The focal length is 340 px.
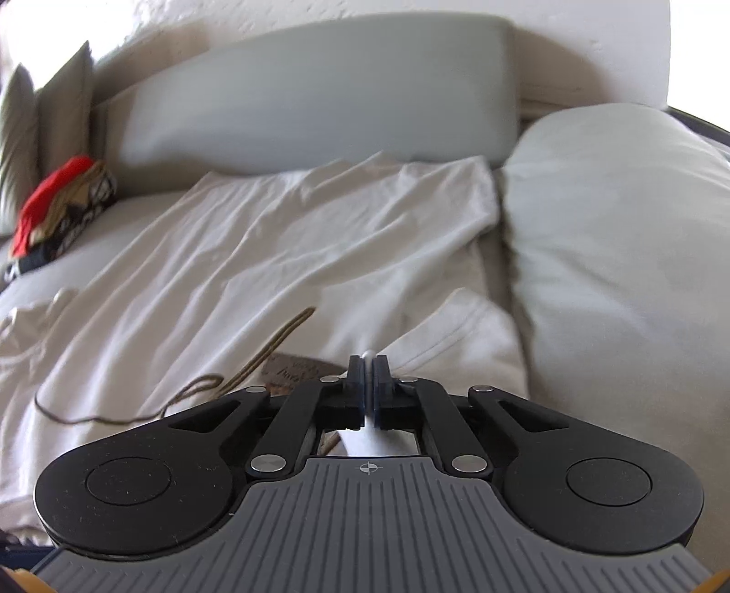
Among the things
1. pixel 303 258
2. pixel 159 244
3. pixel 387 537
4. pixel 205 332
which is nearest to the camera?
pixel 387 537

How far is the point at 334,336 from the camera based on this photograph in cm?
21.0

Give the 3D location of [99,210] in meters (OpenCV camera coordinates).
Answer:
(-0.564, -0.163, 0.505)

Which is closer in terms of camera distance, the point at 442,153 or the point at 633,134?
the point at 633,134

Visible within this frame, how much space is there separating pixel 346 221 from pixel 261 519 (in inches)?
11.88

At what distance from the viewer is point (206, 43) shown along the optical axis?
526mm

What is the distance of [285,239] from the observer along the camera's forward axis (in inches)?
12.38

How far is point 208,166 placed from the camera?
0.51 meters

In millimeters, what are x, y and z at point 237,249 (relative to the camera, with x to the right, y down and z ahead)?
(-135, -40, 307)

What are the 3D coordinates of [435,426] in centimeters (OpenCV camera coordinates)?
(1.3, 3.0, 7.1)

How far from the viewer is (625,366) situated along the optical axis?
13.1cm

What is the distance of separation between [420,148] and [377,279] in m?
0.26

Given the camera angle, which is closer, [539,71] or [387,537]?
[387,537]

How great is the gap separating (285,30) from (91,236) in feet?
1.59

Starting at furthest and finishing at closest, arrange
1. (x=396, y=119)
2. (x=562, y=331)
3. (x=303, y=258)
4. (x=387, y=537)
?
(x=396, y=119), (x=303, y=258), (x=562, y=331), (x=387, y=537)

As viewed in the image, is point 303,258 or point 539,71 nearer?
point 303,258

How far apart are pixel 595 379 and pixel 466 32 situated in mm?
467

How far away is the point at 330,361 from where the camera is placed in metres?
0.19

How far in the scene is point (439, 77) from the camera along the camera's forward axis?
391 mm

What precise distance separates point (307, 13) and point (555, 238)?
60.2cm

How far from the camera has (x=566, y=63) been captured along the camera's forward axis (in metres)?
0.43

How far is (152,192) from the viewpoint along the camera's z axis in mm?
558

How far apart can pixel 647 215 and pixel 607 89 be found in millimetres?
459
